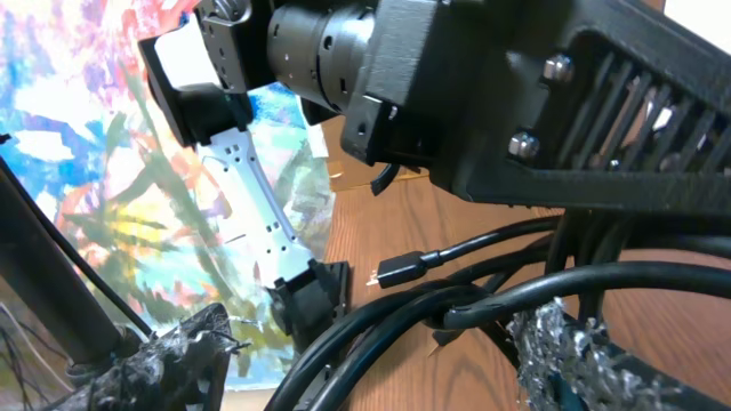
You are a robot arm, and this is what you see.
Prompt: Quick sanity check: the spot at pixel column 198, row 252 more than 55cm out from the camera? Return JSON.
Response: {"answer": true}

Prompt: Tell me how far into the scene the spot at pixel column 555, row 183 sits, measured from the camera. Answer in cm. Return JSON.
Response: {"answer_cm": 9.5}

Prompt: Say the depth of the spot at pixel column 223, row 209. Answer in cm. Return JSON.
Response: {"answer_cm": 111.6}

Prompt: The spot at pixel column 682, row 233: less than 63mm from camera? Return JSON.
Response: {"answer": false}

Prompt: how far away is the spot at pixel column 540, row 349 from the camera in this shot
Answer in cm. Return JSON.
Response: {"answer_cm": 8.2}

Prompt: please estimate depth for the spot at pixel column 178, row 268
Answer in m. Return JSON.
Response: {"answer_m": 1.239}

